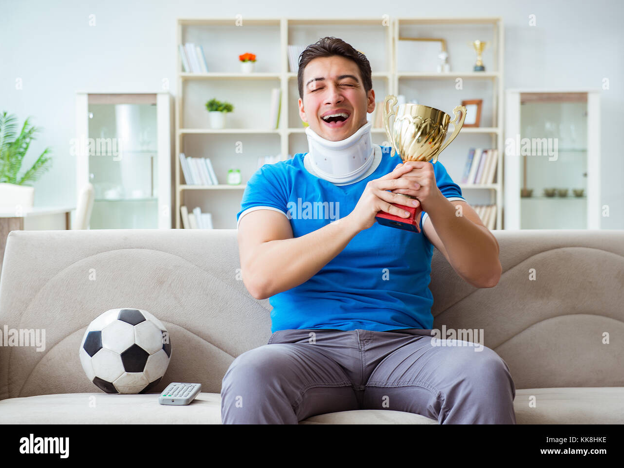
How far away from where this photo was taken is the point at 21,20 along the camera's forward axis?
14.4 feet

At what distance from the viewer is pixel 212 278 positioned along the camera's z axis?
1572 mm

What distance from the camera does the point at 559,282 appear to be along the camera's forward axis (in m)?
1.59

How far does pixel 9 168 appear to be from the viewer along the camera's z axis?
163 inches

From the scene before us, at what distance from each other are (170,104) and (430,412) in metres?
3.77

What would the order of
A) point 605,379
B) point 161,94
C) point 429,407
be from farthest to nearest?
point 161,94 > point 605,379 > point 429,407

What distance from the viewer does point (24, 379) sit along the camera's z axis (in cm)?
148

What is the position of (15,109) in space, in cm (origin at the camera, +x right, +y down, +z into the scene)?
(-244, -102, 442)

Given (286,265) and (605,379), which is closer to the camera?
(286,265)

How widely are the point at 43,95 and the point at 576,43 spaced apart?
173 inches

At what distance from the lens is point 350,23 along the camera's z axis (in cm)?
431

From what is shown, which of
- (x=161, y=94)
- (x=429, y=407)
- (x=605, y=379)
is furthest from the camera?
(x=161, y=94)

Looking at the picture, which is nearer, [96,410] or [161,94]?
[96,410]

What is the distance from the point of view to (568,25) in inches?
173

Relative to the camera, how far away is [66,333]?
152 centimetres

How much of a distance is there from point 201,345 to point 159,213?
9.36 feet

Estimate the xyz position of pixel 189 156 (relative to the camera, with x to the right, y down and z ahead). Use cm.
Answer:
(-103, -65, 450)

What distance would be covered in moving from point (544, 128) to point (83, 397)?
390 centimetres

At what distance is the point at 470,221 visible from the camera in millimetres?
1181

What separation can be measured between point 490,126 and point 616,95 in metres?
1.08

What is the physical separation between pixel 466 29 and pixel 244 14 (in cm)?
181

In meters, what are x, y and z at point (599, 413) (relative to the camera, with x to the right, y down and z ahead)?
(0.67, 0.42, 1.24)

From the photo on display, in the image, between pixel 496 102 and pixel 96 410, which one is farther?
pixel 496 102
